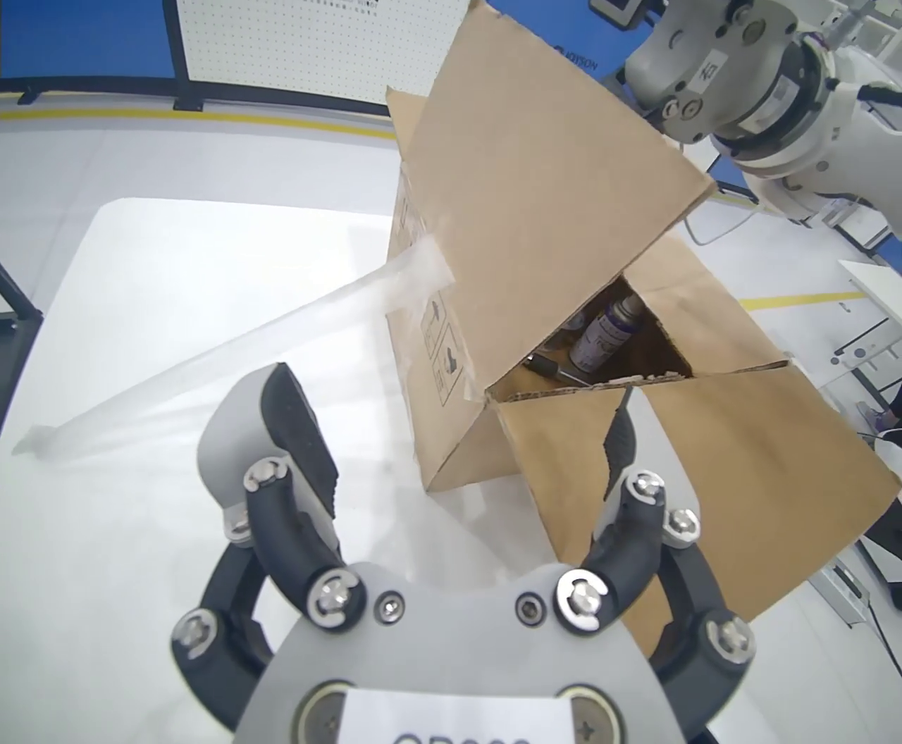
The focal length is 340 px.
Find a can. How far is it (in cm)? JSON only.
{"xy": [609, 332], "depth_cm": 36.3}
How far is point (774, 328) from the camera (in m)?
2.081
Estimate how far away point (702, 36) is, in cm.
13.4
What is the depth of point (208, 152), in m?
1.485
